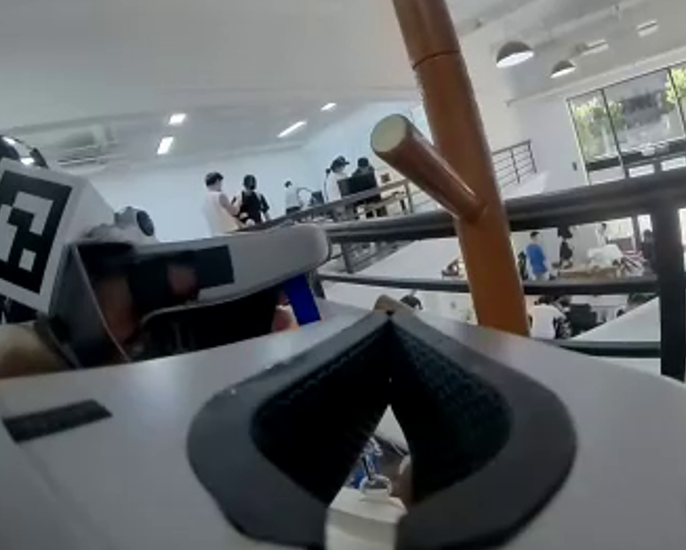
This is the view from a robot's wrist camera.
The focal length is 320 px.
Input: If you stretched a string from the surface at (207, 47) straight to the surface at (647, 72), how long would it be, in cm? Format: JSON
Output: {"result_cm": 712.9}
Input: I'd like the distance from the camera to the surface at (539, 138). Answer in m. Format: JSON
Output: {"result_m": 5.406}
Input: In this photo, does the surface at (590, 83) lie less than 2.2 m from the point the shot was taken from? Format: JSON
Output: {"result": false}
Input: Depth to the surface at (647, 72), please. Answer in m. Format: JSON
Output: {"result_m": 3.325}
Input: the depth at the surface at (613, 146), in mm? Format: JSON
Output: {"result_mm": 4606}
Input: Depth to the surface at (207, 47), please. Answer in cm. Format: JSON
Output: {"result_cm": 250.0}
